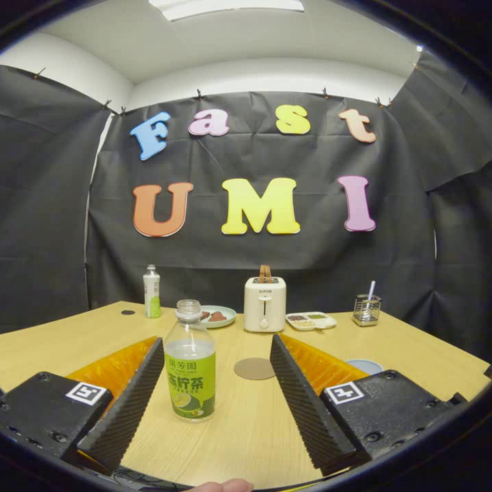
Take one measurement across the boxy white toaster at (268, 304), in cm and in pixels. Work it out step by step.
Real span: about 11.8 cm
Opposite edges: (244, 304), (285, 304)
Span in pixels = 285 - 244 = 41 px
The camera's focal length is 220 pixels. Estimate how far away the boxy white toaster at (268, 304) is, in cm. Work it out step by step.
Distance = focal length * real span / span in pixels = 220 * 11.8 / 41 = 63.3 cm
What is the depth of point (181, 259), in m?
0.96
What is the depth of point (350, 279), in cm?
83.6
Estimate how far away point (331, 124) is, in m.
0.88
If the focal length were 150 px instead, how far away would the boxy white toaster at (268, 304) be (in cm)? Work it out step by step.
Distance = focal length * real span / span in pixels = 150 * 11.8 / 41 = 43.2 cm
